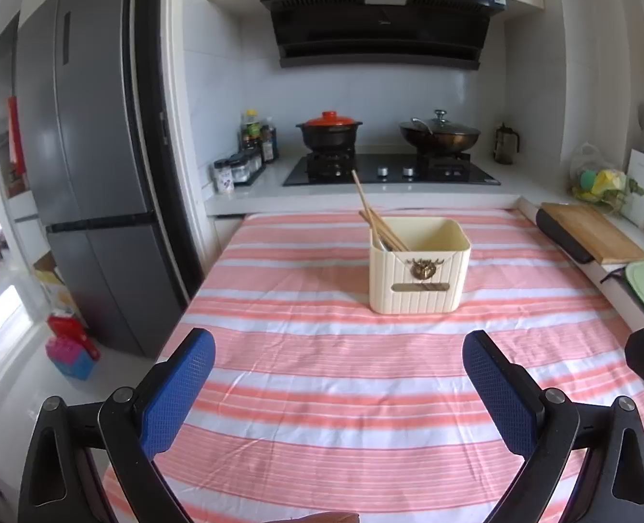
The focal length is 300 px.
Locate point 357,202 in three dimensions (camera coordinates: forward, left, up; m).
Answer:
(0.855, -0.102, 0.172)

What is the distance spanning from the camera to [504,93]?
107.5cm

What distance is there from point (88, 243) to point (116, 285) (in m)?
0.221

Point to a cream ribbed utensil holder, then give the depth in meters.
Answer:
[417, 275], 0.445 meters

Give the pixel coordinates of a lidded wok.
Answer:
(438, 133)

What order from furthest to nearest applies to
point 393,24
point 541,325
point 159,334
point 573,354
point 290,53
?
point 159,334 > point 290,53 > point 393,24 > point 541,325 > point 573,354

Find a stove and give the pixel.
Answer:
[390,168]

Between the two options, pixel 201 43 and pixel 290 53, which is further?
pixel 290 53

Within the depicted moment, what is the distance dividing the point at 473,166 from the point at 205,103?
104.9cm

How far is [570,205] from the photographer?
2.175ft

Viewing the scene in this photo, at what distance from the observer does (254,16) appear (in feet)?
3.265

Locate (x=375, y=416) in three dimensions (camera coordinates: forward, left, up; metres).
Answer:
(0.337, -0.065, -0.197)

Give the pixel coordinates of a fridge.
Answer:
[84, 168]

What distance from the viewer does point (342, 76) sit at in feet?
3.771

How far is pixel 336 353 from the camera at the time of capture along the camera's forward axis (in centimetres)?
43.3

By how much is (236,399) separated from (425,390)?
258mm

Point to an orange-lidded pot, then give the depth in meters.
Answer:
(330, 128), 0.968 meters

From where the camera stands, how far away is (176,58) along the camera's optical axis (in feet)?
2.027

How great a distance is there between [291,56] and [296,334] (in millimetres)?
1142

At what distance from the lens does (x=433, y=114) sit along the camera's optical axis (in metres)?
1.196

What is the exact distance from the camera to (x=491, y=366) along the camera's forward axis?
3.27 inches

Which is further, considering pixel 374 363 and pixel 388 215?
pixel 388 215

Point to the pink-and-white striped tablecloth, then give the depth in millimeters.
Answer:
[339,385], 383 millimeters
